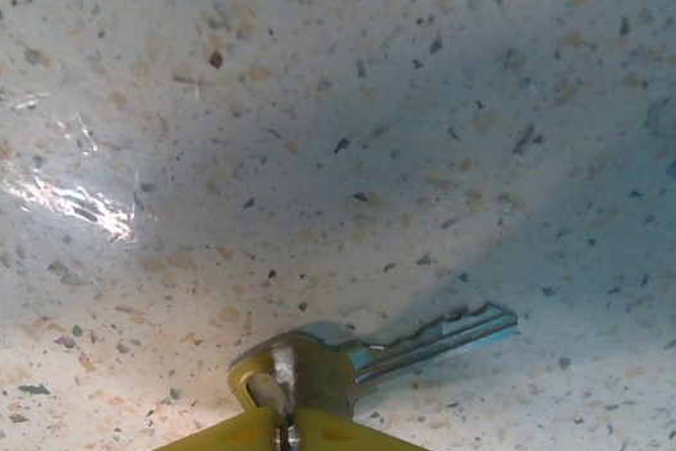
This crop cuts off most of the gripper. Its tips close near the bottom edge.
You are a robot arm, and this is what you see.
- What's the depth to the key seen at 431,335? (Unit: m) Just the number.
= 0.092
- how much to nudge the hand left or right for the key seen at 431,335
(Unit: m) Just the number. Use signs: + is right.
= +0.026
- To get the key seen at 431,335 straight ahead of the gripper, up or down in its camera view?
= up
